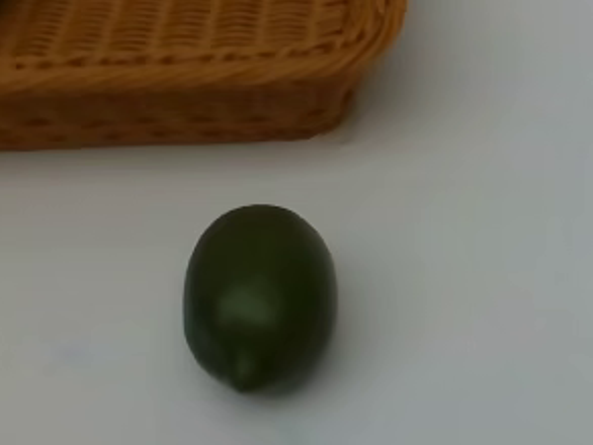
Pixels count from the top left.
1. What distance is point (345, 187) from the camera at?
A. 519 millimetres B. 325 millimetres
A. 519 millimetres
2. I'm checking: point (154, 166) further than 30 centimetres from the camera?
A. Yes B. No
A. Yes
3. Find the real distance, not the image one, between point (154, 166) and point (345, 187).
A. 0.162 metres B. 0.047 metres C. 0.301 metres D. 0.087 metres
D. 0.087 metres
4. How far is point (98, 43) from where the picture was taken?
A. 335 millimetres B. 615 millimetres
B. 615 millimetres
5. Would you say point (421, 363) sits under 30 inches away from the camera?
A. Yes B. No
A. Yes
